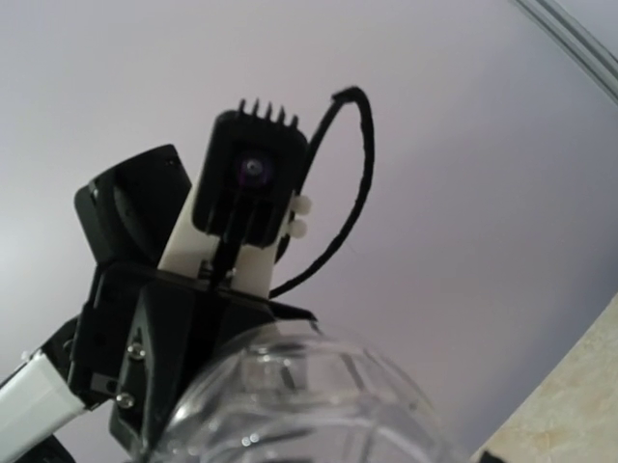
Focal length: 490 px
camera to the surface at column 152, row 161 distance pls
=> 10.3 in
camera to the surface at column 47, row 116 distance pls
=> 23.9 in
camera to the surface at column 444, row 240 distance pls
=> 23.9 in
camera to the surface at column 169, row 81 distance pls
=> 23.8 in
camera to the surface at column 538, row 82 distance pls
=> 23.6 in
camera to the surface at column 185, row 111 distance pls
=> 23.9 in
